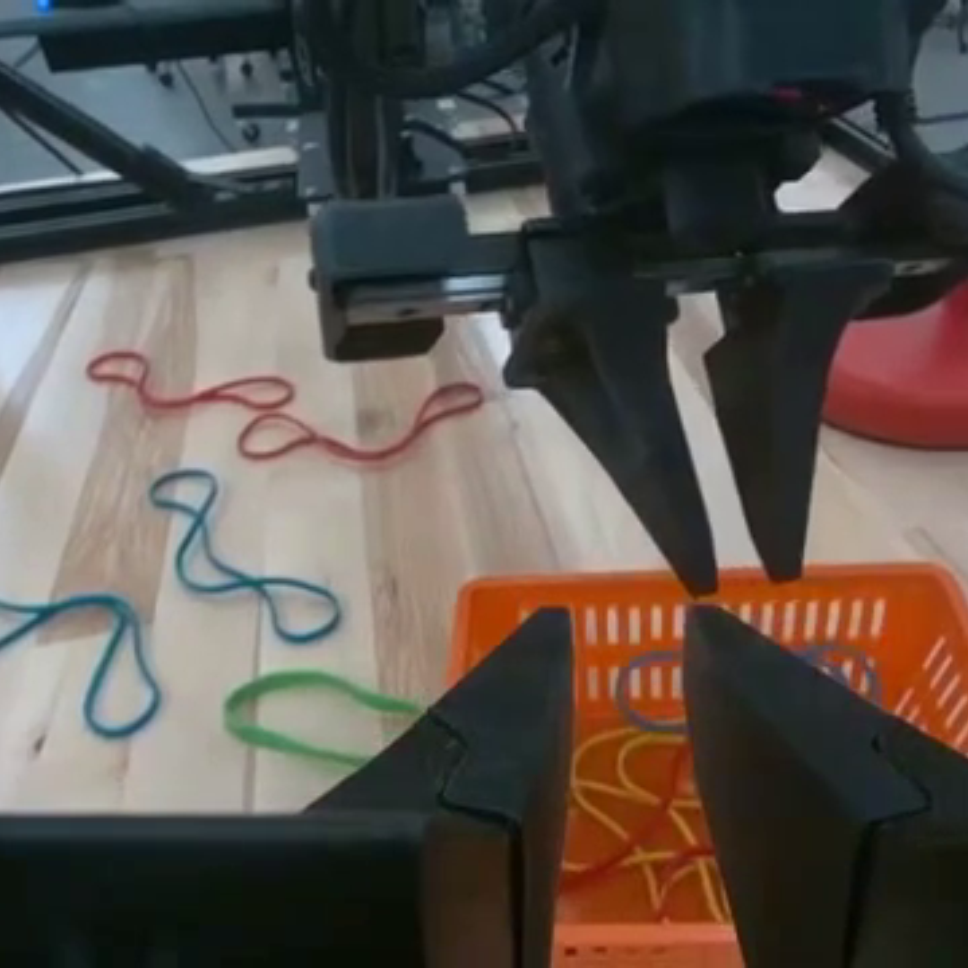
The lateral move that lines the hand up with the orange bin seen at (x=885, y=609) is ten centimetres to the right.
